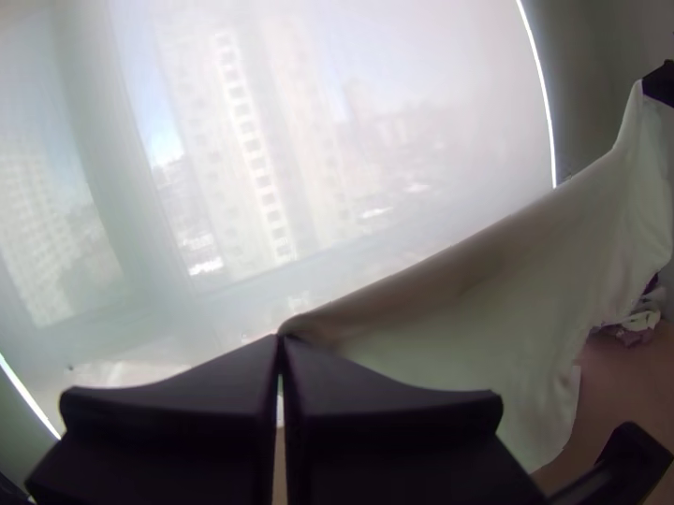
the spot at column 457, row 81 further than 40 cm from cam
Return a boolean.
True
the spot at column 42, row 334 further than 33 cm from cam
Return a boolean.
True
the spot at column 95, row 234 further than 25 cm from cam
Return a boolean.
True
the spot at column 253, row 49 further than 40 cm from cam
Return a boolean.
True
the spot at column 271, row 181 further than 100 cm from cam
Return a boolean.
False
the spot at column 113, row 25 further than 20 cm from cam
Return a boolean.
True
